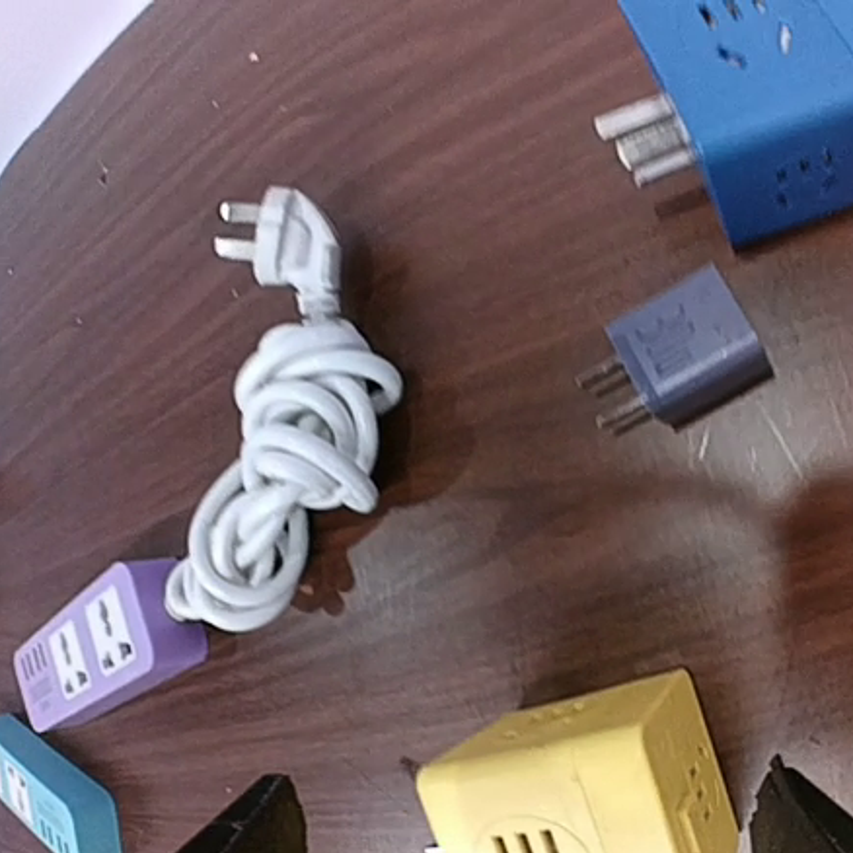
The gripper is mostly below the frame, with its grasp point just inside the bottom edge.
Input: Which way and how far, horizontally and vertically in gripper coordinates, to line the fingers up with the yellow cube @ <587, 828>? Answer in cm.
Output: 1.3 centimeters to the right and 3.6 centimeters down
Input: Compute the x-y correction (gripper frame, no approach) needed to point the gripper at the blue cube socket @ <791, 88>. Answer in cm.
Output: 5.7 centimeters to the right and 11.3 centimeters up
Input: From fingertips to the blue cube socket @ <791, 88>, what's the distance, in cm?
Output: Roughly 14.8 centimeters
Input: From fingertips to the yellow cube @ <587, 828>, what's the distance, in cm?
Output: Roughly 4.5 centimeters
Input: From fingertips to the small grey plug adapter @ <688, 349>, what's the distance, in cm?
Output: Roughly 11.2 centimeters
